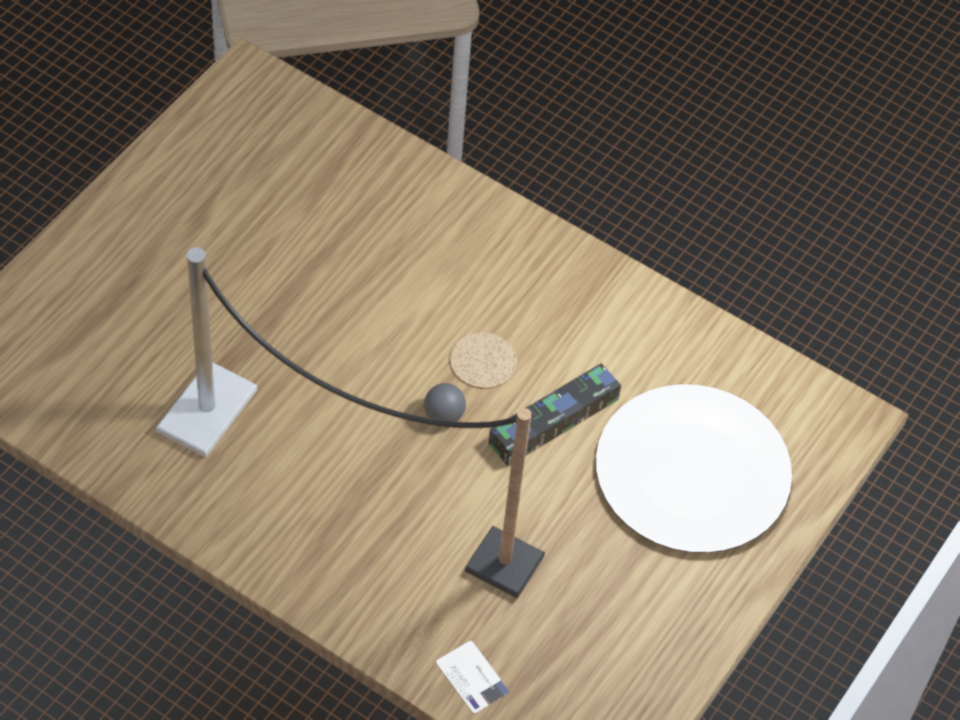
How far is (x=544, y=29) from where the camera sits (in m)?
4.641

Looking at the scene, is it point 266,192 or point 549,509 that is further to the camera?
point 266,192

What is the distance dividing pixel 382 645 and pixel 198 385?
1.399 feet

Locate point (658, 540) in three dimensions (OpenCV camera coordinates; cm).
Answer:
(23.2, 23.5, 304.2)

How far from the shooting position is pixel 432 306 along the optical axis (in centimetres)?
325.2

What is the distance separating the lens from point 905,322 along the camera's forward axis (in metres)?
4.281

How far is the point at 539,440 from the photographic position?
10.209ft

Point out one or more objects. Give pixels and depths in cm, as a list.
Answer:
- box (560, 411): 311.9 cm
- ball (445, 402): 309.9 cm

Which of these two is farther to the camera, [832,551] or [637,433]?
[832,551]

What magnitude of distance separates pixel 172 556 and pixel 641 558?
23.96 inches

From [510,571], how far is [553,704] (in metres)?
0.188

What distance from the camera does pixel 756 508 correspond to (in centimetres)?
308.2

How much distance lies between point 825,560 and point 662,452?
3.103 feet

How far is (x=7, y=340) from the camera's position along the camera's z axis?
10.432 feet

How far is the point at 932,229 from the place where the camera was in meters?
4.408

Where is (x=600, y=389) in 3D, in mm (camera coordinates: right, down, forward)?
(162, 40, 3143)

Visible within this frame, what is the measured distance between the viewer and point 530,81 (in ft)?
14.964

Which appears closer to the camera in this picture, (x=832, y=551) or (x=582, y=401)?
(x=582, y=401)
